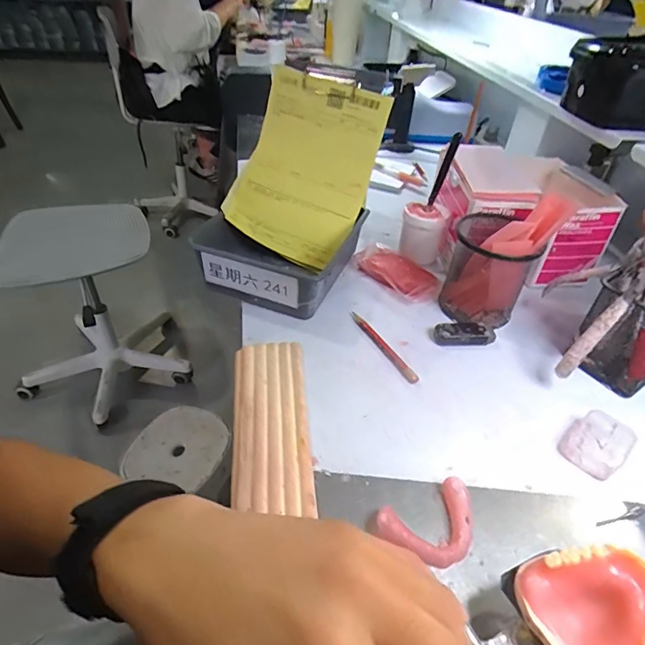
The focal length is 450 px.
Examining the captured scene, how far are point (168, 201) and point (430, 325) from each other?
2018mm

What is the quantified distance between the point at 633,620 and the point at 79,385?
1.581 m

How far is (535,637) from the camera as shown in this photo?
0.241 meters

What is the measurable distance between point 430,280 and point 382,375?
0.541 ft

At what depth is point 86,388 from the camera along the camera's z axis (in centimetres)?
149.6

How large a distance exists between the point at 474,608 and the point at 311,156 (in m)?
0.476

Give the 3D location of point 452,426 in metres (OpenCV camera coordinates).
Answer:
(0.113, 0.090, 0.388)

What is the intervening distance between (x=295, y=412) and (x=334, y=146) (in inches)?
12.89

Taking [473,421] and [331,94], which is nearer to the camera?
[473,421]

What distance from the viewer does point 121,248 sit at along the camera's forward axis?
1.078 m

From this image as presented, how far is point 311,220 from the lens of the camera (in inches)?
21.50

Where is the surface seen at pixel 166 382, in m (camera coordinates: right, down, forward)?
(-0.518, 0.200, 1.485)

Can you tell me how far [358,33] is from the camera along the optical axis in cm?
147.6

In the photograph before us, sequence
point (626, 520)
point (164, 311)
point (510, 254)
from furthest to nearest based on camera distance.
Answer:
point (164, 311), point (510, 254), point (626, 520)

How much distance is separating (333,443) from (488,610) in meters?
0.153

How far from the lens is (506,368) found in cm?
44.7

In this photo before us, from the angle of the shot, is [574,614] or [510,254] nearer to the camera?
[574,614]

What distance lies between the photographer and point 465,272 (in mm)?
510

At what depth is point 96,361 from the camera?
4.798 ft

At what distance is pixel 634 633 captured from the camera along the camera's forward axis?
0.723 feet

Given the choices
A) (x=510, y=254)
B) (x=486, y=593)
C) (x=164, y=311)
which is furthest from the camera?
(x=164, y=311)

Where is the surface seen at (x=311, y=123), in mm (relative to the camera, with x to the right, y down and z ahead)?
(-14, -238, 535)
